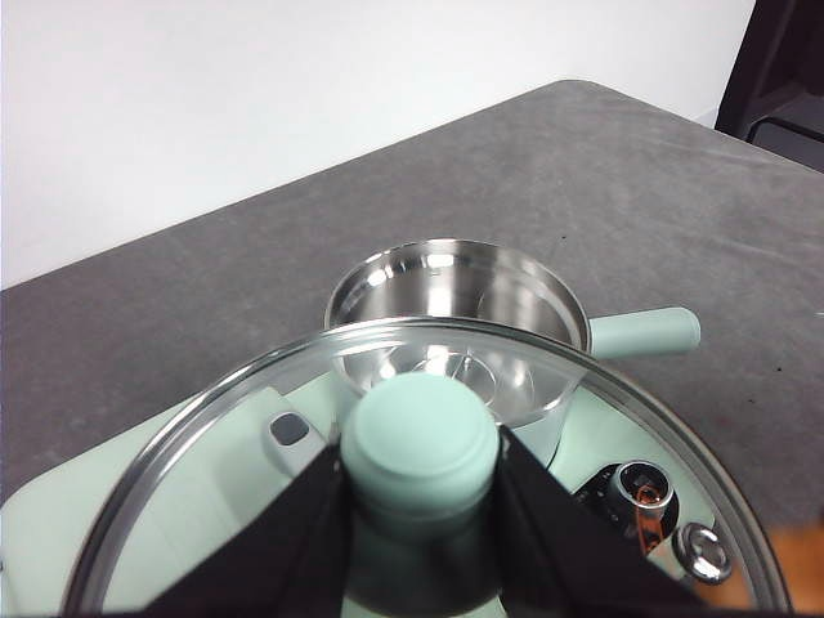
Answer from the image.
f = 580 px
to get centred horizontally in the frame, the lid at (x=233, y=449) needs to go right.
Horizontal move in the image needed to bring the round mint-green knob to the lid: left.
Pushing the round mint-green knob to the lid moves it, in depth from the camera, farther
